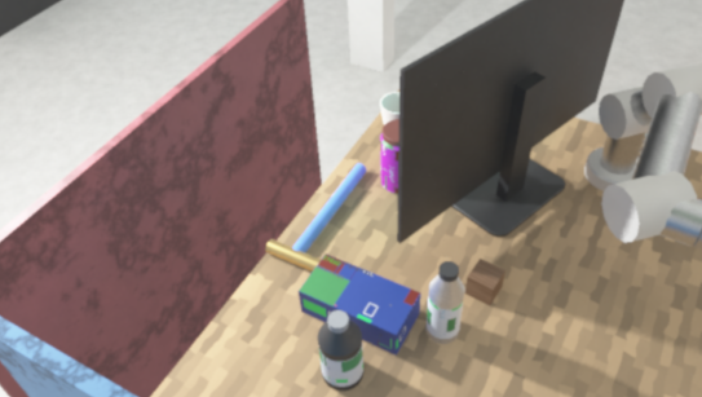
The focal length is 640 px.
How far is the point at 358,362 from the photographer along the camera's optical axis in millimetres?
979

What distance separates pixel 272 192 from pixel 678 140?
112.2cm

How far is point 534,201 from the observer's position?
1268 millimetres

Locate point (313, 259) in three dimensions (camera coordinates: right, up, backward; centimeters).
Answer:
(-6.8, -11.0, -116.7)

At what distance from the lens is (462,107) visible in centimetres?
101.8

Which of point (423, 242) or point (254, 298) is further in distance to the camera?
point (423, 242)

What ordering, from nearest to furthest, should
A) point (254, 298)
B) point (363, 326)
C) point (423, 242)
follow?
point (363, 326) < point (254, 298) < point (423, 242)

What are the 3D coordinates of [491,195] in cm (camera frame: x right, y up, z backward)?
(28.2, 0.5, -128.3)

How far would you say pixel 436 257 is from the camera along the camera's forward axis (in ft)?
3.909

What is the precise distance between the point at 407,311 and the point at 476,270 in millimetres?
152

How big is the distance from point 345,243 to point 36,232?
549 mm

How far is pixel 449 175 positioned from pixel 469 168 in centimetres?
6.0

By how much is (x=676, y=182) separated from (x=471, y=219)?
414mm

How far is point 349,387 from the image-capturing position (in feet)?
3.312

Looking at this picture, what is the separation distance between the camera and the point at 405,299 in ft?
3.464

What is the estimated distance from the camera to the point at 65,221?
1160 mm

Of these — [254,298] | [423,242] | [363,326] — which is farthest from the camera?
[423,242]

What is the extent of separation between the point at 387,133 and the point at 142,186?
51.8cm

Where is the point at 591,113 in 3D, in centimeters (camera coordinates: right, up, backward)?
(103.5, 36.7, -275.5)

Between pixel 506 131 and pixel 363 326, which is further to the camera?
pixel 506 131

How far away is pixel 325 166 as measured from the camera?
258.8 cm

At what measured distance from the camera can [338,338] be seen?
3.065ft
